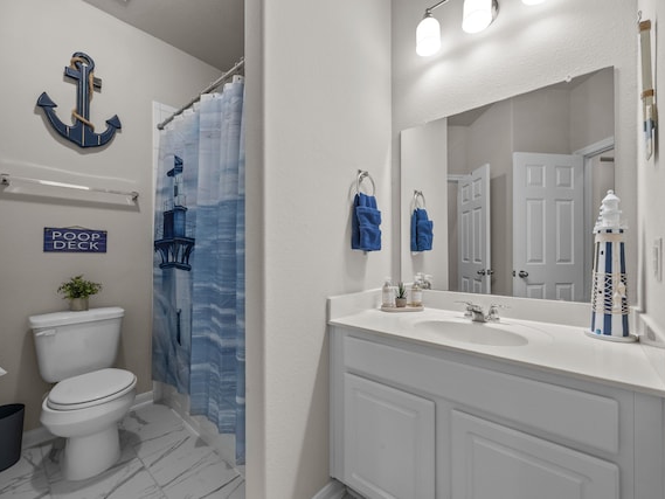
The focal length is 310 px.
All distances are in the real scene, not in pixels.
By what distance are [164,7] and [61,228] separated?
1535 mm

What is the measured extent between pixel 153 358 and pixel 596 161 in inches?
109

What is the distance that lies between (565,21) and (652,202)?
900mm

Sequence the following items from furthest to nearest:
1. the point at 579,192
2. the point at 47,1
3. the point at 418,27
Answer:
the point at 47,1
the point at 418,27
the point at 579,192

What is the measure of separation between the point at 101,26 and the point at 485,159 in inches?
100

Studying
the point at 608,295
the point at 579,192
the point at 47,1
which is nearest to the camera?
the point at 608,295

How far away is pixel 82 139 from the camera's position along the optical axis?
1.99 meters

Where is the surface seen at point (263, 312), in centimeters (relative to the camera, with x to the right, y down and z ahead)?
(-25, 23, 115)

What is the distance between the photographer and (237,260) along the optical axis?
1407 millimetres

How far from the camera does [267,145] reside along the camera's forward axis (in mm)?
1156

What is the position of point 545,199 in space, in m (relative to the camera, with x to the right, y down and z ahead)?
(0.91, -0.21, 1.30)

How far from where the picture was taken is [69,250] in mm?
1960

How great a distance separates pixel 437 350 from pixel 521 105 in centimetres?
114

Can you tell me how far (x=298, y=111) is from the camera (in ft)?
4.15

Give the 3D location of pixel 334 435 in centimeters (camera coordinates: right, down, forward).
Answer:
(1, 81, 135)

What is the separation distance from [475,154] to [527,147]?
227 millimetres

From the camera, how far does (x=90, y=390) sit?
1.57 m

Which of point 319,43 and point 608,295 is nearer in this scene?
point 608,295

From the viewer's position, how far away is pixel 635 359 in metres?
0.83

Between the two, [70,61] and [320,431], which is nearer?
[320,431]

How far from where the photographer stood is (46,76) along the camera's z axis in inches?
74.2

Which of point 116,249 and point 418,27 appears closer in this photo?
point 418,27

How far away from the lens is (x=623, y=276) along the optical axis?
1.01 meters
